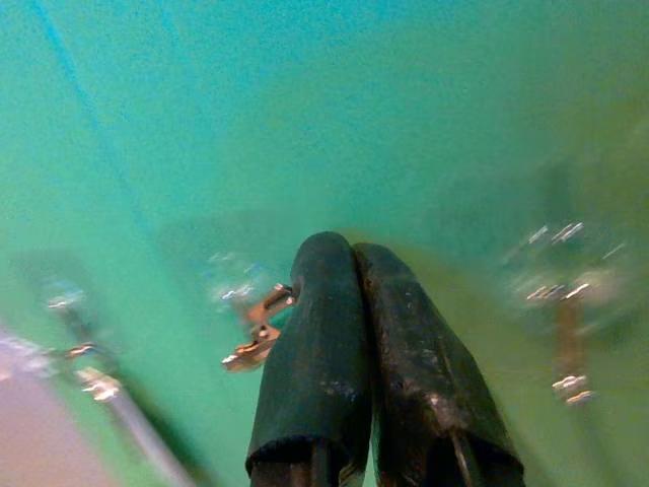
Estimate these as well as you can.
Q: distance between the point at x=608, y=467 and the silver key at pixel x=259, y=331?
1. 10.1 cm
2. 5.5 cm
1.

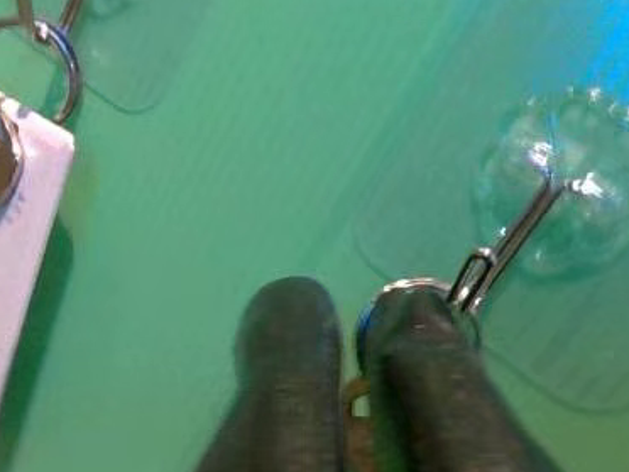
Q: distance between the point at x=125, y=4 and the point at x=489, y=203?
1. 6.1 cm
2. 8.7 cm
2.

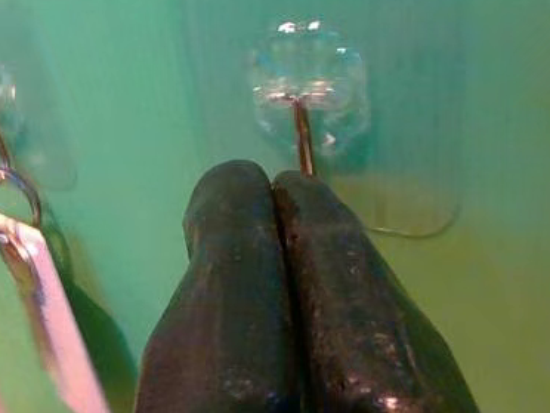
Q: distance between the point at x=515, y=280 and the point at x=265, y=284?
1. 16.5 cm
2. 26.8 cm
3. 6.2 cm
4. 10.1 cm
3.

